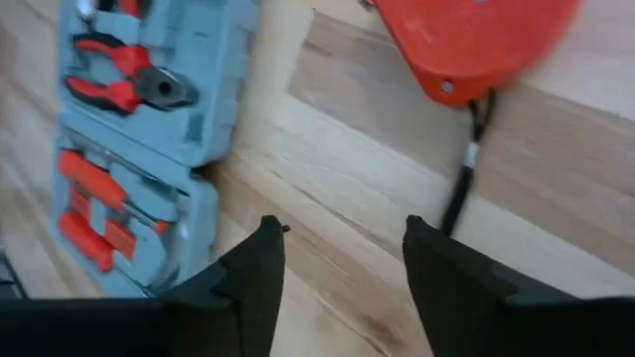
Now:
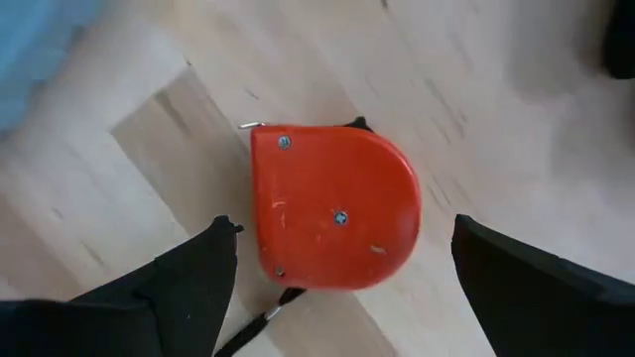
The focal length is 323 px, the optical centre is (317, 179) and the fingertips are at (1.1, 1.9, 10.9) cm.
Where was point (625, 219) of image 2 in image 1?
out of view
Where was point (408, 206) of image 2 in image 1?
out of view
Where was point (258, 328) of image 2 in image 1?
[465, 187]
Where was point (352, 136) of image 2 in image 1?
out of view
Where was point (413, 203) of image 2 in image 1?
out of view
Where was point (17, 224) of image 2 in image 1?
[256, 197]
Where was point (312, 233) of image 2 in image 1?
[457, 27]
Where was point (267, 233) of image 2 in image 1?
[415, 56]
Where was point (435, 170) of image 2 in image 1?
out of view
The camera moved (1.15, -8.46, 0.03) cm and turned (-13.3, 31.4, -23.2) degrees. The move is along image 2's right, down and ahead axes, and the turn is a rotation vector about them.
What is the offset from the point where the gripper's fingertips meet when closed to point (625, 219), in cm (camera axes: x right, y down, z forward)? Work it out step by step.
In image 1: out of view, so can't triangulate
Depth ≈ 12.4 cm
Right of the camera ≈ 12.0 cm
Down from the camera ≈ 1.6 cm
Offset = (right, down, depth) − fingertips = (12.0, 1.6, 12.4) − (1.1, 1.9, 10.9) = (10.9, -0.3, 1.5) cm
Between the fingers? no
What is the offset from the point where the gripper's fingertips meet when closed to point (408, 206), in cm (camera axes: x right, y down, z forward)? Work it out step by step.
In image 1: out of view, so can't triangulate
Depth ≈ 10.6 cm
Right of the camera = (x − centre x) × depth / focal length = (408 − 317) × 10.6 / 323 = 3.0 cm
Down from the camera = (y − centre y) × depth / focal length = (206 − 179) × 10.6 / 323 = 0.9 cm
Offset = (right, down, depth) − fingertips = (3.0, 0.9, 10.6) − (1.1, 1.9, 10.9) = (1.9, -1.0, -0.3) cm
Between the fingers? maybe
